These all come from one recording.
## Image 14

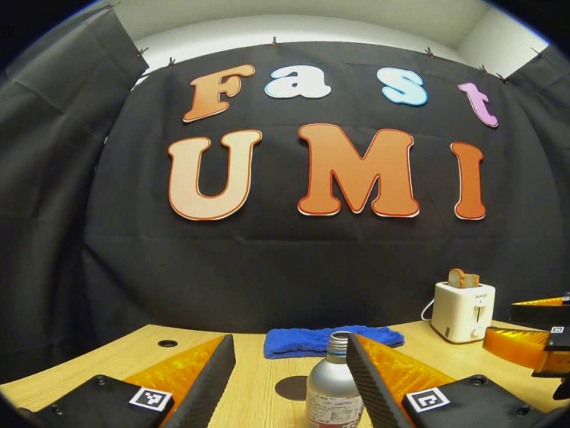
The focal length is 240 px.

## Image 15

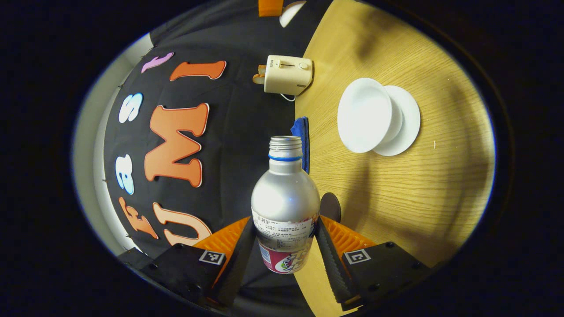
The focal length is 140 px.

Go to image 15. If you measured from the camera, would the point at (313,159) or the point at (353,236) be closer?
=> point at (353,236)
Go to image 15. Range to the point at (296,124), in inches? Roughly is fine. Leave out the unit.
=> 17
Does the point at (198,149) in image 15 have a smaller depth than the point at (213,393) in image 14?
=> No.
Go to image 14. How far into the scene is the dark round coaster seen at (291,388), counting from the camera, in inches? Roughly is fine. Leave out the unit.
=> 11
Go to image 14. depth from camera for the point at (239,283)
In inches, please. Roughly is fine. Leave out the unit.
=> 24
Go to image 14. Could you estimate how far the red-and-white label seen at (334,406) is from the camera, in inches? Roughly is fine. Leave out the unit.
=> 5
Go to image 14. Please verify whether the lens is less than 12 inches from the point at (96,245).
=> No.
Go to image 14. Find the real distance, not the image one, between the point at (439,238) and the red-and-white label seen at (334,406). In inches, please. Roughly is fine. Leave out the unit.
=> 26
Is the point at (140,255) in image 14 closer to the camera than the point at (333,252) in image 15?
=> No.
